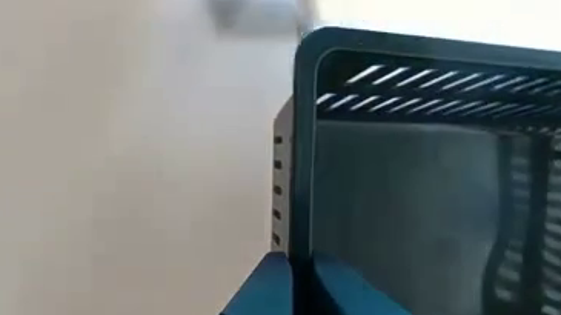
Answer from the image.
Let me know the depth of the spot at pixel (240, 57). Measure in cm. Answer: 38 cm
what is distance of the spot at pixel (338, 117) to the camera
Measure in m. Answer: 0.18 m
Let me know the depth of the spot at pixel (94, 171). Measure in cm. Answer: 32 cm
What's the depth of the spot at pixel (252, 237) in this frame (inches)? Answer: 14 in
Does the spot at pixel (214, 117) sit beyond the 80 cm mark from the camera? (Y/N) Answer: N
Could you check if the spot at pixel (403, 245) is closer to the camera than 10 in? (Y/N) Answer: Y
